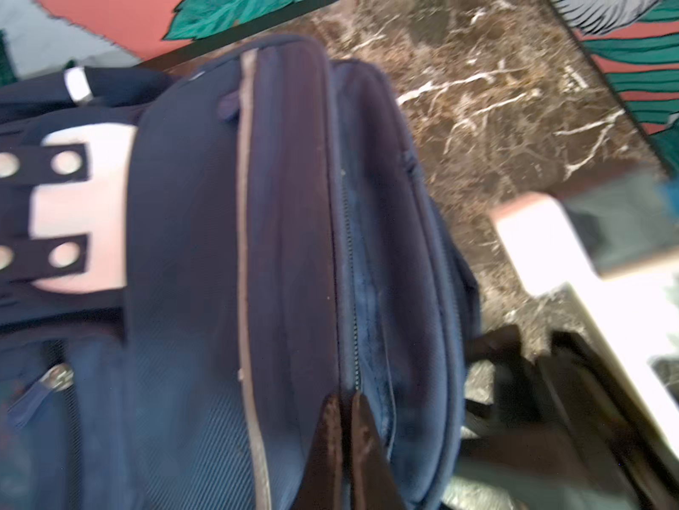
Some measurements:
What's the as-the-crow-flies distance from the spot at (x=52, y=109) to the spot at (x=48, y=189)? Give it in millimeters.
Best guess: 81 millimeters.
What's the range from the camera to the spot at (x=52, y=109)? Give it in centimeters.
Maybe 22.6 centimeters.
